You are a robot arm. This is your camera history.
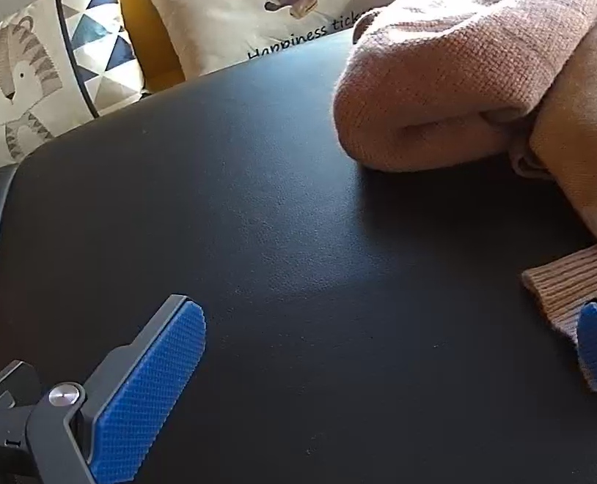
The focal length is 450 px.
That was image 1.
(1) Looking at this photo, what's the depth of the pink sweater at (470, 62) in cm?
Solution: Roughly 24.1cm.
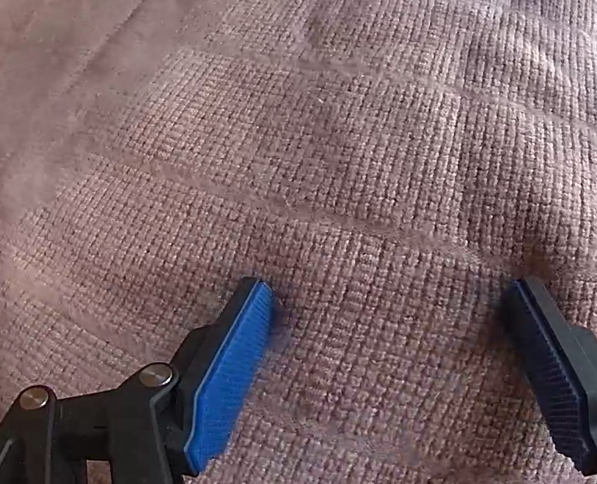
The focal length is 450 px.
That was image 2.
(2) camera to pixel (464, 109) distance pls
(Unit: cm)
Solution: Roughly 14.7cm.
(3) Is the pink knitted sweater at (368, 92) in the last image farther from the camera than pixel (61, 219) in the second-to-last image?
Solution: No.
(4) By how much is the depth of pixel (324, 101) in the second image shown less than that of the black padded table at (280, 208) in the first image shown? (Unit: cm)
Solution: 18.3cm.
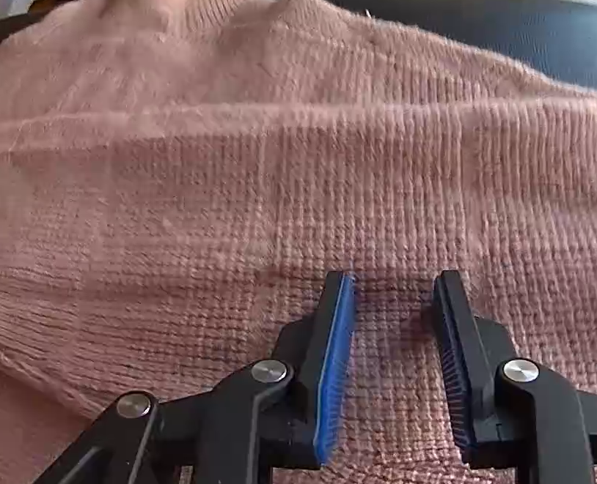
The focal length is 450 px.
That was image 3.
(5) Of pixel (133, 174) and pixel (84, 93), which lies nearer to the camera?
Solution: Pixel (133, 174).
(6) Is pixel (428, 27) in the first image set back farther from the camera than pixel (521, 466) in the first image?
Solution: Yes.
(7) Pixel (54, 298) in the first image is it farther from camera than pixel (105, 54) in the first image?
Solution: No.
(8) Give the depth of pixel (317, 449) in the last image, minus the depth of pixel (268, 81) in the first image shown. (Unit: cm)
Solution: -39.5cm.
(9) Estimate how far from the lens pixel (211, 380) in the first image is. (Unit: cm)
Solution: Roughly 26.7cm.
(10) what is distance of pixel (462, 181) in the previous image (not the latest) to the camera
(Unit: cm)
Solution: Roughly 13.7cm.
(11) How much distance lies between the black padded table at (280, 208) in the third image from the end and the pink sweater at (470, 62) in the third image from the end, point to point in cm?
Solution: Roughly 17.5cm.
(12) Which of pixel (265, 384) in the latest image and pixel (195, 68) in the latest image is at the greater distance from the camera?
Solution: Pixel (195, 68) in the latest image.
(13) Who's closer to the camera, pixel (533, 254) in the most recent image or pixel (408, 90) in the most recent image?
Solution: Pixel (533, 254) in the most recent image.
